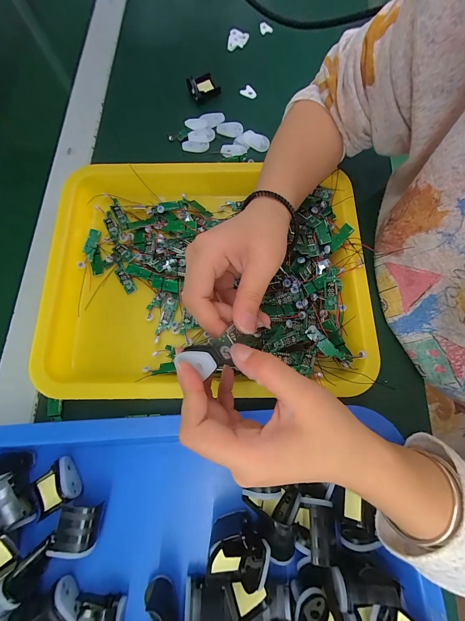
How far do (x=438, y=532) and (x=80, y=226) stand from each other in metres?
0.435

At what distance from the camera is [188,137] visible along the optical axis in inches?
13.74

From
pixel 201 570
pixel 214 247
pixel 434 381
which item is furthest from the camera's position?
pixel 434 381

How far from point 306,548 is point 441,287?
0.817 feet

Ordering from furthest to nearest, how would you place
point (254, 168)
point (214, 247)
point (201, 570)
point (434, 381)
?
point (254, 168) > point (434, 381) > point (201, 570) > point (214, 247)

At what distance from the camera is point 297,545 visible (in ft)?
0.704

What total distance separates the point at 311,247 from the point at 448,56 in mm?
157

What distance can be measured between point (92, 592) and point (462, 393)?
363 millimetres

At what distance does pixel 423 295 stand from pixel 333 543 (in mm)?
235

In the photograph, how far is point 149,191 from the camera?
1.049 feet

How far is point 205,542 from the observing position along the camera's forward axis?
0.239 meters

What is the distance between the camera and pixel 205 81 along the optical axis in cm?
37.6

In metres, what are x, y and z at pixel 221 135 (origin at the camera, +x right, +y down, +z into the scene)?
(-0.015, -0.238, 0.353)

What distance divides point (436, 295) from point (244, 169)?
9.48 inches

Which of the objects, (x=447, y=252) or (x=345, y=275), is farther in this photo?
(x=345, y=275)

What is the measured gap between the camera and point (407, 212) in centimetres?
23.1

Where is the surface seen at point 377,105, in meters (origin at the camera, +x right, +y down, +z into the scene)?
(0.121, -0.172, 0.217)

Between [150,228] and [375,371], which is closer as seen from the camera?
[375,371]

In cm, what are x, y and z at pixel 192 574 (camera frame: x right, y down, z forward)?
(-3.4, 22.8, 22.4)

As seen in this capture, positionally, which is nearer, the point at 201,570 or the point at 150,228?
the point at 201,570

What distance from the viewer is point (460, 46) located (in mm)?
156

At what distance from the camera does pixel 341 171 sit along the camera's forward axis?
11.75 inches

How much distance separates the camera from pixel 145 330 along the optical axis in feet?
0.945
